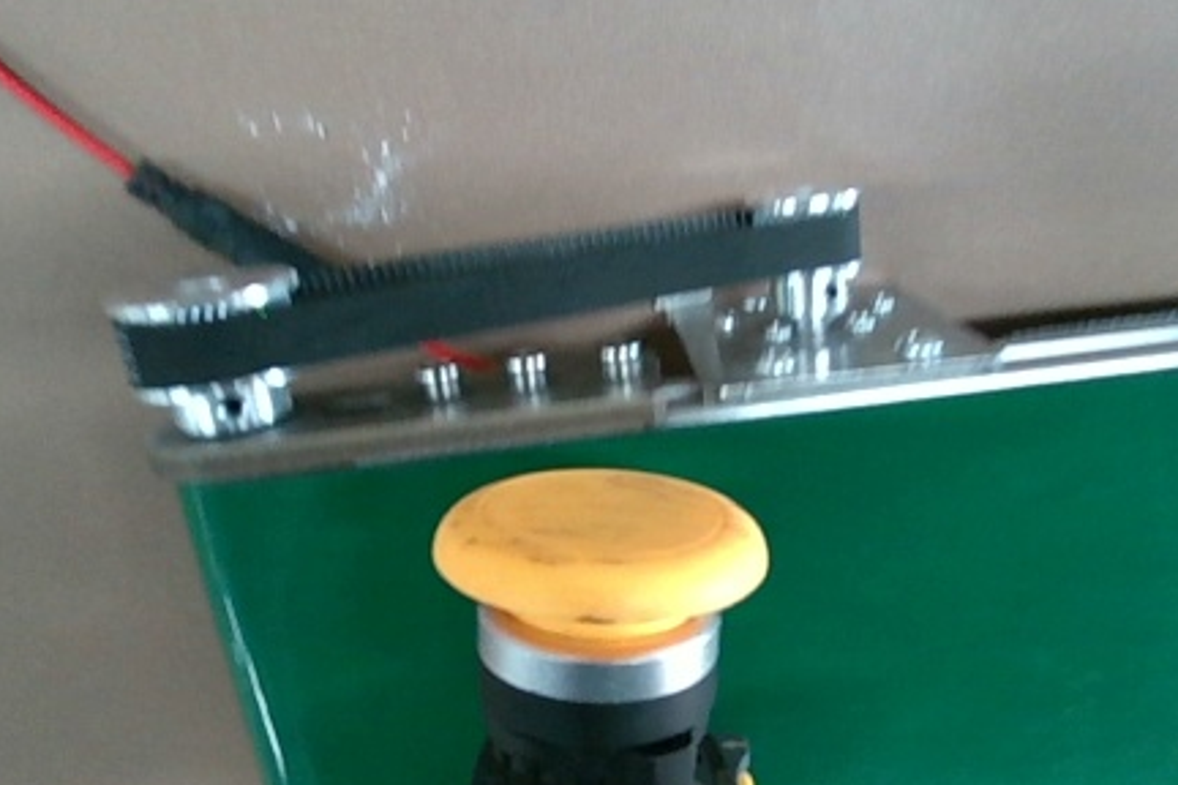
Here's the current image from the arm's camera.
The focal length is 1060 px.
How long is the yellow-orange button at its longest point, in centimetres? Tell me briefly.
The true length of the yellow-orange button, not its pixel size, is 3.8 centimetres.
